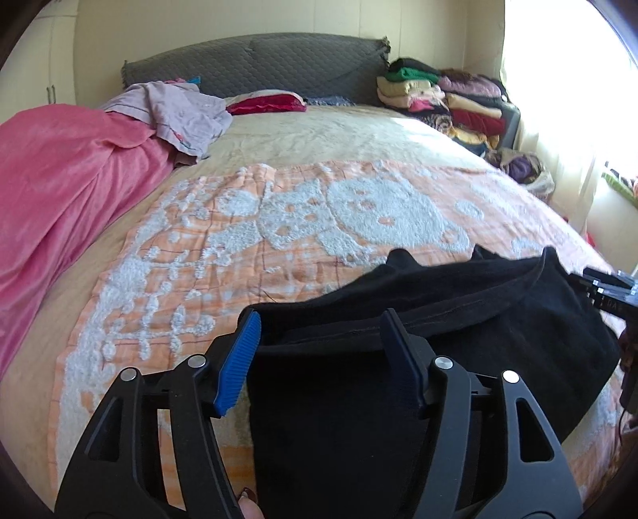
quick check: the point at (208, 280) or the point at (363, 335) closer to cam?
Going with the point at (363, 335).
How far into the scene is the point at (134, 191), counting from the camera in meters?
I'd say 0.398 m.
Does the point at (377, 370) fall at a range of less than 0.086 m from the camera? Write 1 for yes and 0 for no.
0
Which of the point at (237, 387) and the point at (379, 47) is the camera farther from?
Farther: the point at (379, 47)
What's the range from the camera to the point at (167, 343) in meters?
I'd estimate 0.178 m.
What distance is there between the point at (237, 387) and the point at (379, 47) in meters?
Best guess: 2.198 m.
